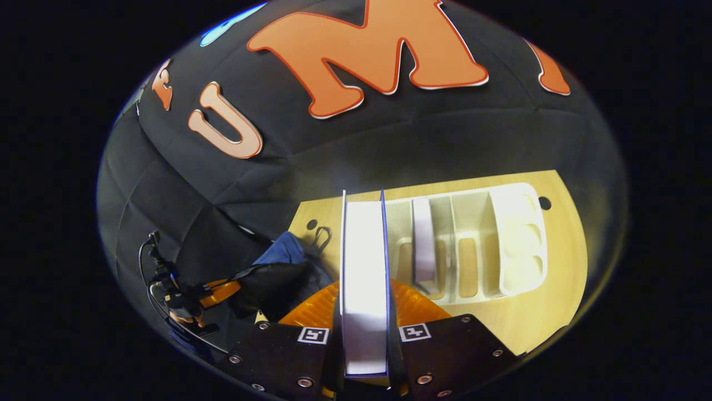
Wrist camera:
(1) Would you say the schoolbag located at [280, 250] sits under 220 millimeters away from the camera? (yes/no)
Solution: No
(2) How far into the scene is point [276, 230], counting from the camera?
Solution: 927 millimeters or so.
(3) Tell me the distance between the camera and point [325, 132].
Solution: It's 377 millimeters away.
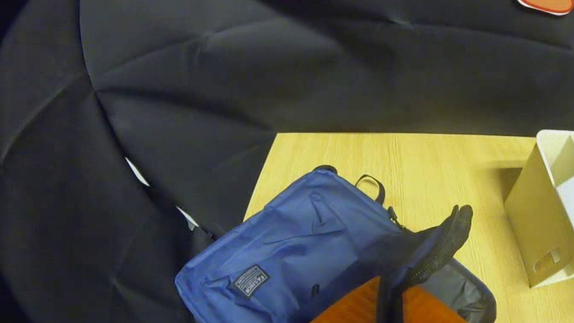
(4) Would you say the white bookshelf located at [547, 204] sits under 200 millimeters away from the camera? (yes/no)
Solution: No
(5) How far into the scene is the pale wooden counter located at [435, 170], counting from the camera?
Solution: 502 millimeters or so.
(6) Tell me the distance between the camera and the schoolbag located at [289, 260].
Solution: It's 289 millimeters away.
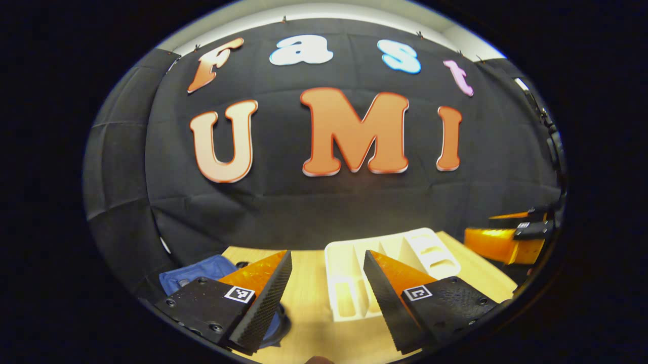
(7) Would you say the bag located at [199, 268] sits under 100 millimeters away from the camera? (yes/no)
Solution: No
(8) How far into the scene is point [288, 137], counting from the camera?
Solution: 476 millimeters or so.
(9) Tell me the distance between the camera and point [335, 165].
Solution: It's 505 millimeters away.
